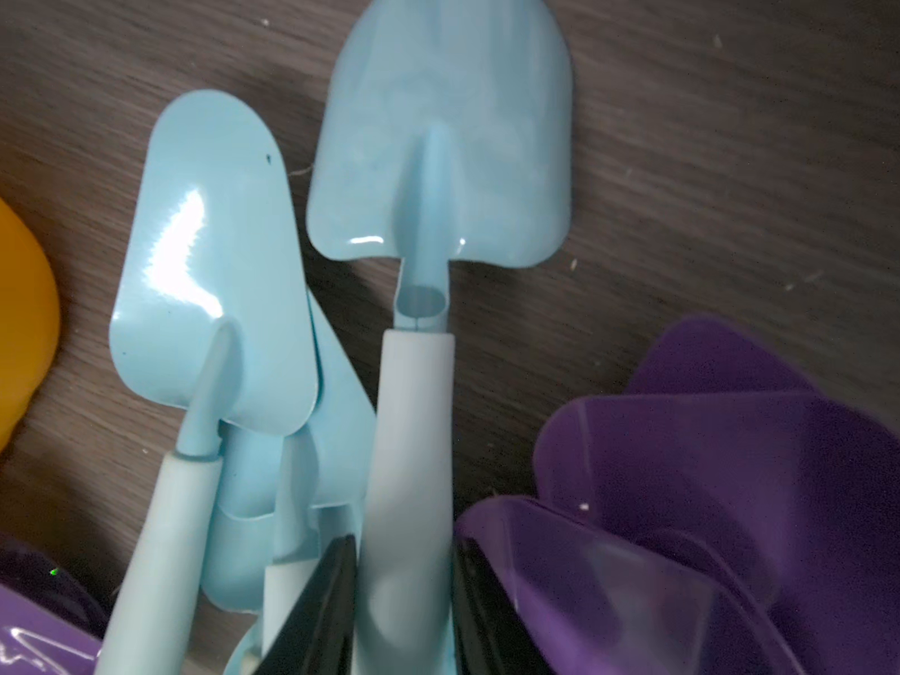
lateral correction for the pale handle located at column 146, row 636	left
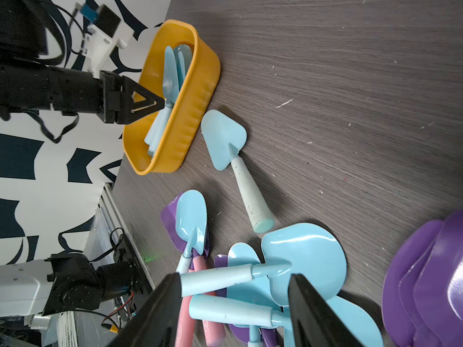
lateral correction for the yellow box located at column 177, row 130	left
